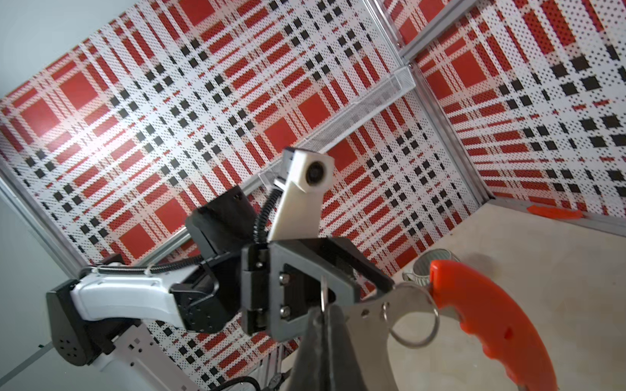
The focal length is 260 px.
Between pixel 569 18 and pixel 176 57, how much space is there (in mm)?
804

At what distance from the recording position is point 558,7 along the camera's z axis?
0.336 m

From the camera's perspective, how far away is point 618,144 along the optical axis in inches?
15.11

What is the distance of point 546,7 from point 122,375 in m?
0.812

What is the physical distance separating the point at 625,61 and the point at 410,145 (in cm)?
44.7

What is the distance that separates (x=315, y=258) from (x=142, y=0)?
2.689 ft

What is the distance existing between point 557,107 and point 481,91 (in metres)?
0.154

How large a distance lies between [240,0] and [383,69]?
1.384 feet

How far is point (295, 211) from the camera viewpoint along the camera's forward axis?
22.5 cm

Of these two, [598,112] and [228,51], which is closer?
[598,112]

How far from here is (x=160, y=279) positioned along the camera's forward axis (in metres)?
0.334

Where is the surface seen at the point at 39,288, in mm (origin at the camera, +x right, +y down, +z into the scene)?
(-749, 236, 753)

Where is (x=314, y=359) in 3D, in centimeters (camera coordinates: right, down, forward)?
(0.1, 4.1, 7.0)

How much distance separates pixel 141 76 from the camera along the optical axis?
67.6cm

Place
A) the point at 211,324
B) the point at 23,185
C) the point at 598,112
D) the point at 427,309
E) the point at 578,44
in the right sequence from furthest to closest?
the point at 23,185 → the point at 598,112 → the point at 578,44 → the point at 211,324 → the point at 427,309

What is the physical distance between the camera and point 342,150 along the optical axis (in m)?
0.733

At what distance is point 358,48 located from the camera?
69.5 centimetres

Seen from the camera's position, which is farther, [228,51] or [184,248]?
[184,248]

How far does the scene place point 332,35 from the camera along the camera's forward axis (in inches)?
27.02

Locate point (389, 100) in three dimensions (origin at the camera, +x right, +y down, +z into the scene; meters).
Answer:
(0.192, -0.220, 0.613)

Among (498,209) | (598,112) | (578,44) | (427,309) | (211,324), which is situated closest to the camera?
(427,309)

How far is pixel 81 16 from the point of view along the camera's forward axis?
658 millimetres

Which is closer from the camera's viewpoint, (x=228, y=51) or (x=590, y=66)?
(x=590, y=66)
